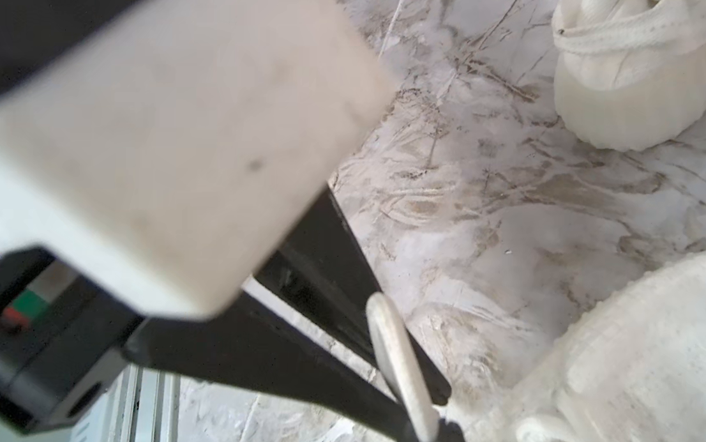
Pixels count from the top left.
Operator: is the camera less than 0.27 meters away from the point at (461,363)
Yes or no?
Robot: Yes.
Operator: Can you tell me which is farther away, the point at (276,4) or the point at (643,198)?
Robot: point at (643,198)
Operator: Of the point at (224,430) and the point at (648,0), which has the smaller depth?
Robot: point at (648,0)
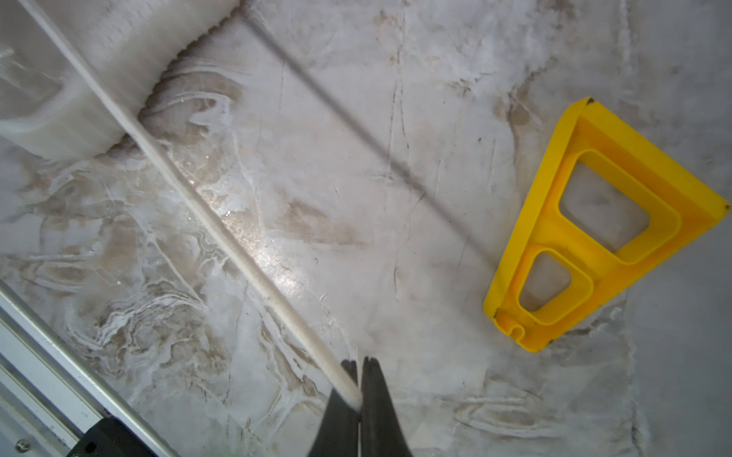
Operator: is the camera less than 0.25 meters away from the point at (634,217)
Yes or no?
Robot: Yes.
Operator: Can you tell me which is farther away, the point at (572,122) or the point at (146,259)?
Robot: point at (146,259)
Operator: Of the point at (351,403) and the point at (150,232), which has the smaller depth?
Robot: point at (351,403)
